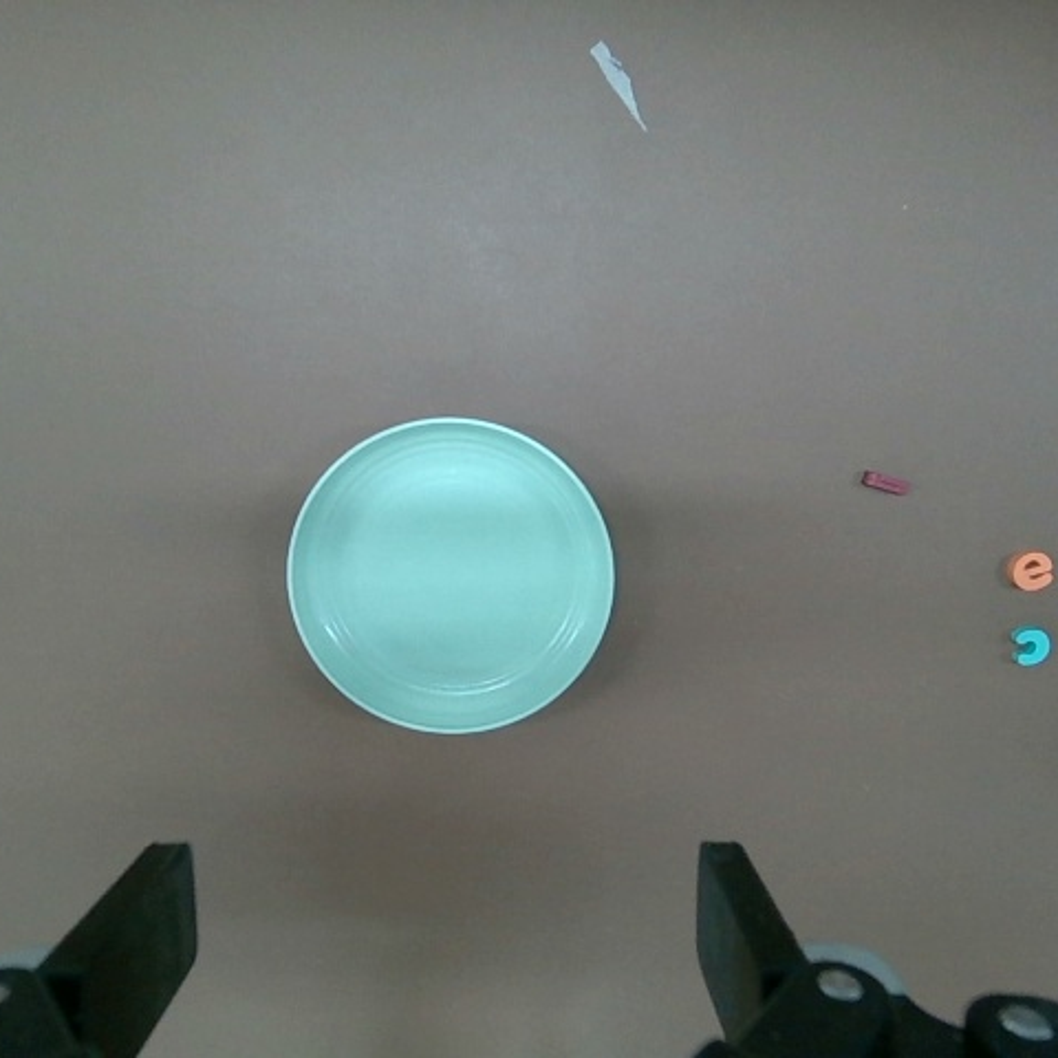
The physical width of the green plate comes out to nineteen centimetres.
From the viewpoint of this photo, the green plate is fifty-three centimetres away.
